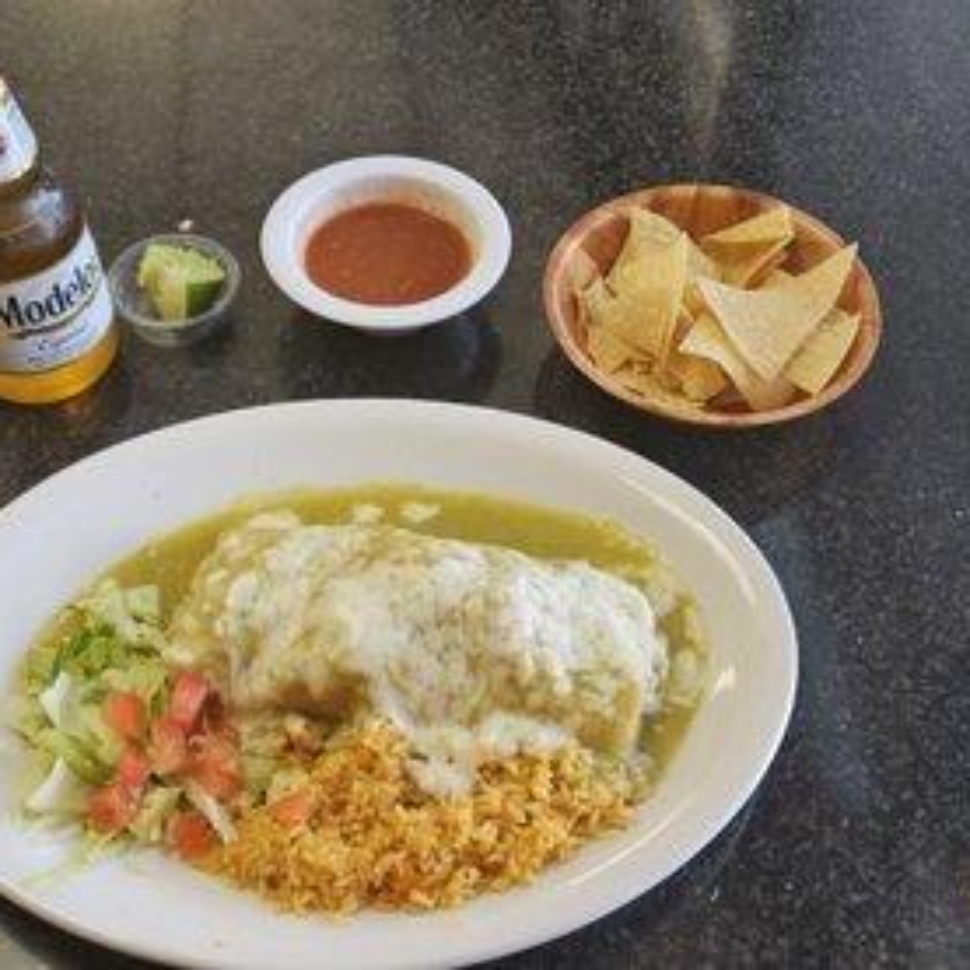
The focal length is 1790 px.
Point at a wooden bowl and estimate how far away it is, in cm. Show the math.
Pixel: (695, 222)
Opposite edges: (548, 257), (880, 330)
Apparent size = √((880 - 548)² + (330 - 257)²) = 340 px
Physical size ≈ 13.9 cm
Distance = focal length × physical size / apparent size = 1790 × 13.9 / 340 = 73.2 cm
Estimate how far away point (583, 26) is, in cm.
91.7
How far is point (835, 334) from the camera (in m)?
0.697
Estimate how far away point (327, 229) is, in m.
0.749
